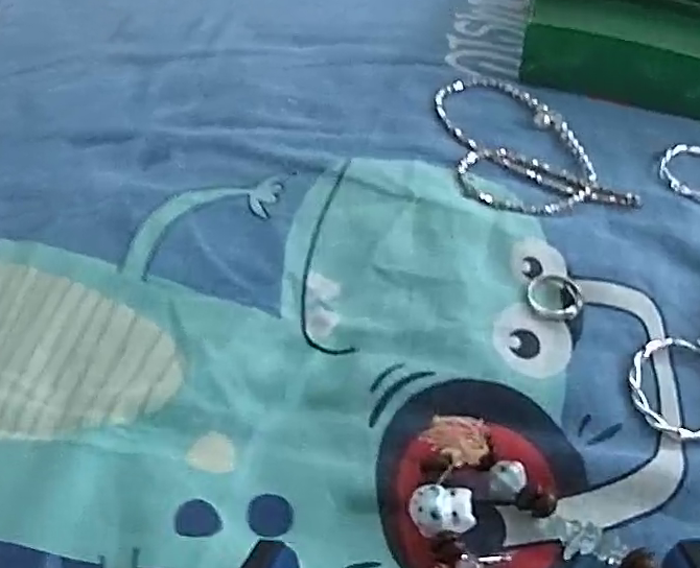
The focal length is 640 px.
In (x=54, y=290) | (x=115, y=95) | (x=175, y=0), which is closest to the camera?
(x=54, y=290)

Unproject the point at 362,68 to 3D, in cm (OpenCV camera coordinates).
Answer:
(0.3, -11.3, 32.6)

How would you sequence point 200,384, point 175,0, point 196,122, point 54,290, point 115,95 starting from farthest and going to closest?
point 175,0, point 115,95, point 196,122, point 54,290, point 200,384

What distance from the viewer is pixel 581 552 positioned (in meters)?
0.157

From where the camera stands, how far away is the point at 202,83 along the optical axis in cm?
32.8

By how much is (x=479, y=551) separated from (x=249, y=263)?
0.428 feet

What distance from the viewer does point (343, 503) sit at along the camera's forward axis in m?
0.174

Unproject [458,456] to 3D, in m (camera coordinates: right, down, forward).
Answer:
(0.030, 0.050, 0.178)

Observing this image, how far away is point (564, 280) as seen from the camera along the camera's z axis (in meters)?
0.220

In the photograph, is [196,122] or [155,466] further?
[196,122]

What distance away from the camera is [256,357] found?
20.7cm

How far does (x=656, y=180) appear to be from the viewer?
0.260 metres

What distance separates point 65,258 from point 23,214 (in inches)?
1.90

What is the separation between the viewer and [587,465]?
0.175m

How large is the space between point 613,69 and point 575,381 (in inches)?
7.15

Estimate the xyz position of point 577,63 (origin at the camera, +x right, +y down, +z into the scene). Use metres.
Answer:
(0.108, -0.114, 0.296)

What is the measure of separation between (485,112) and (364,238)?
10.2 cm

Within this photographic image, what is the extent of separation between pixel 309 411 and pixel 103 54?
0.301 m

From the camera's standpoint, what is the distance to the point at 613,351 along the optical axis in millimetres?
201

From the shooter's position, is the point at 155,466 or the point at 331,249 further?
the point at 331,249

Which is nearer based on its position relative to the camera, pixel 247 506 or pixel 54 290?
pixel 247 506

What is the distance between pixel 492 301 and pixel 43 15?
1.529ft

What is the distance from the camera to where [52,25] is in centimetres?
43.8
